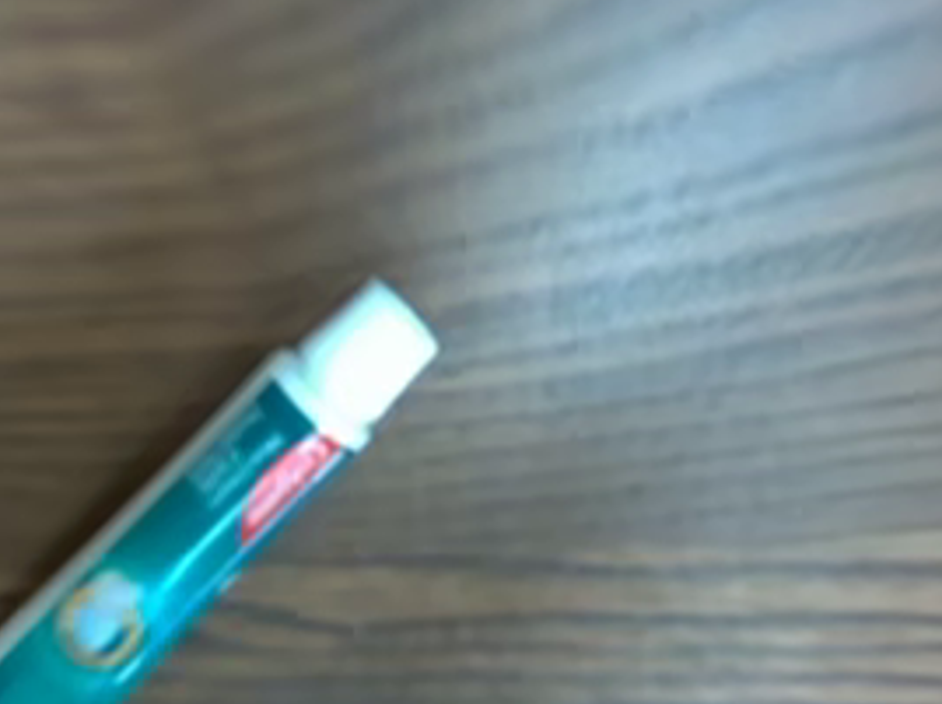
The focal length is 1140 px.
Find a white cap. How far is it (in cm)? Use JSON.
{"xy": [372, 348], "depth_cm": 18.5}
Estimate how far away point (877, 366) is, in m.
0.200
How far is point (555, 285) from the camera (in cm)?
20.0
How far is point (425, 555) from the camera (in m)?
0.213
